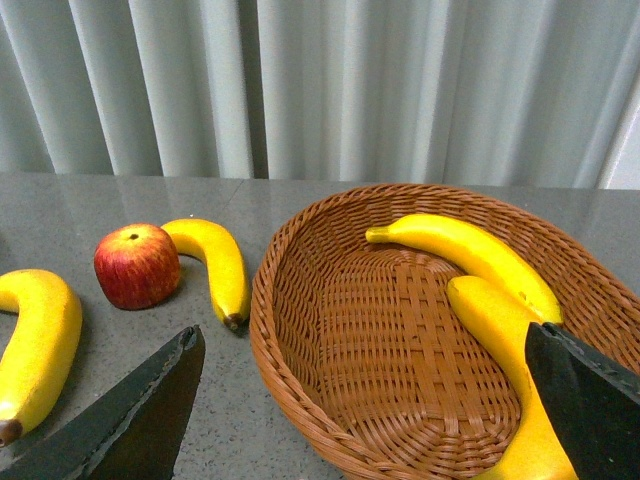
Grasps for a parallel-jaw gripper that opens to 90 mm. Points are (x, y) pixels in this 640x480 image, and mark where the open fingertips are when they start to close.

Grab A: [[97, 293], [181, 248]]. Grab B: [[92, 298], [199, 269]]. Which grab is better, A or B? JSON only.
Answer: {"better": "A", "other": "slips"}

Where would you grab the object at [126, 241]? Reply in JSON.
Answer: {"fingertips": [[83, 281], [190, 256]]}

